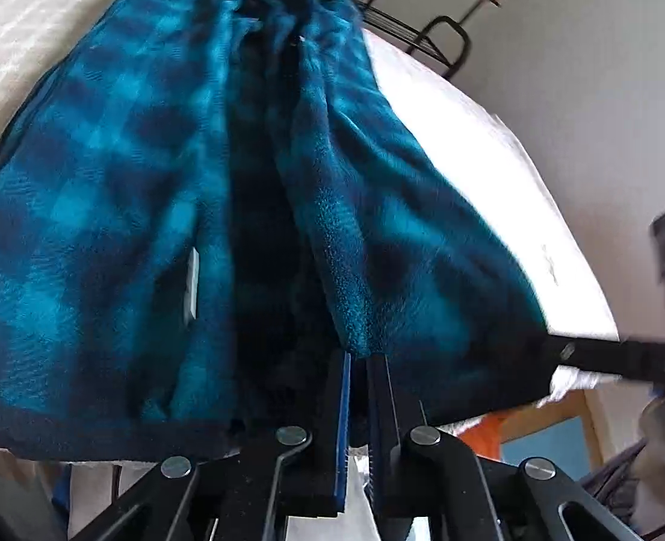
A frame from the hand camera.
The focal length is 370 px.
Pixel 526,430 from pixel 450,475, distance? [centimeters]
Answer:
Around 83.9 cm.
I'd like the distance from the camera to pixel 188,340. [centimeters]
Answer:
Around 13.2 cm.
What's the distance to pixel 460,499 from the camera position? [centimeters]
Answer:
Around 5.5 cm.
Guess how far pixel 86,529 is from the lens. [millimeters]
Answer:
Around 44 mm.
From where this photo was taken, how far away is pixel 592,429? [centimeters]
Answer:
Around 88.6 cm.
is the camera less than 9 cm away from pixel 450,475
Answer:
Yes.
